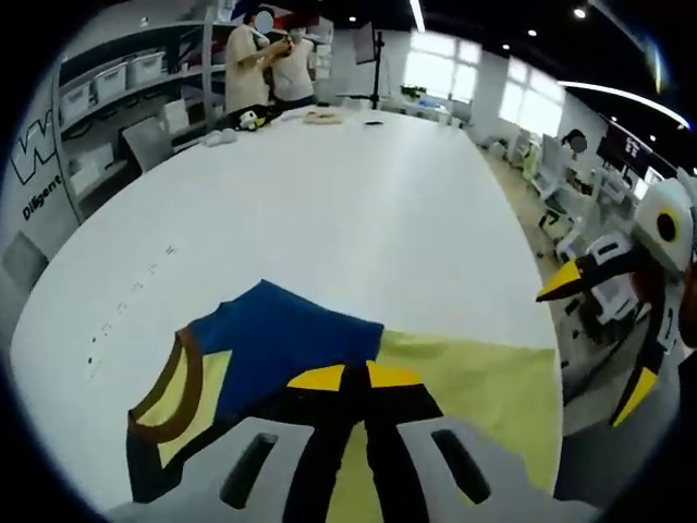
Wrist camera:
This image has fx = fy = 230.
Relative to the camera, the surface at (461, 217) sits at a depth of 407 millimetres.
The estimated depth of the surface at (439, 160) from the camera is 649 millimetres.
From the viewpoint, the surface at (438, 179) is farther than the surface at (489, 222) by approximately 126 millimetres.
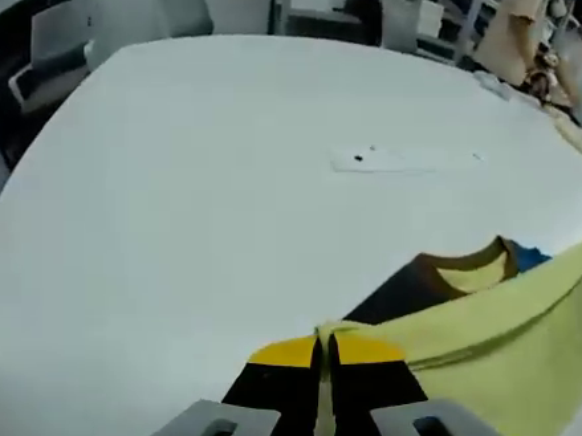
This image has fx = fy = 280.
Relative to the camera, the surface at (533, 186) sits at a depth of 352 millimetres.
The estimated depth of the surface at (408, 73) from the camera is 614 millimetres.
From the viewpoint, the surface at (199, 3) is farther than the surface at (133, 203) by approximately 1102 millimetres.
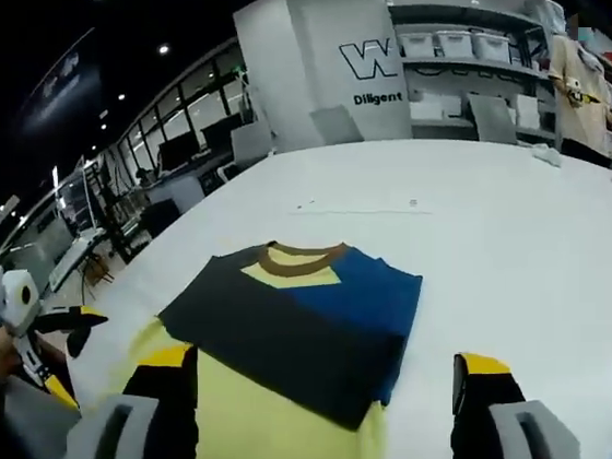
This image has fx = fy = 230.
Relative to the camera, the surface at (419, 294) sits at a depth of 213 millimetres.
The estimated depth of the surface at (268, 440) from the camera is 126 millimetres.
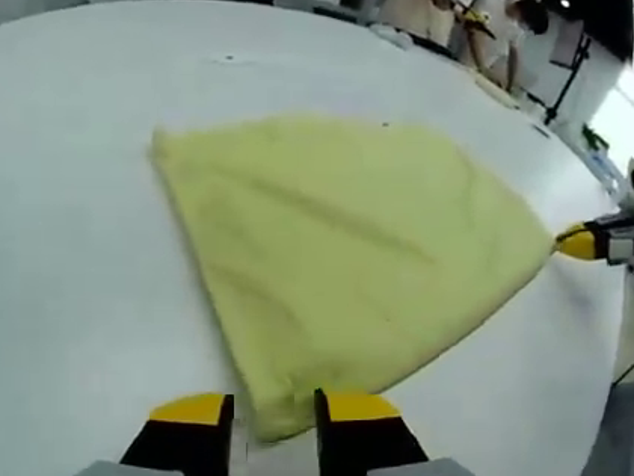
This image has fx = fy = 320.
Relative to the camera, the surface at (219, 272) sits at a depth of 152 millimetres.
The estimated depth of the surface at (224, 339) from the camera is 139 millimetres.
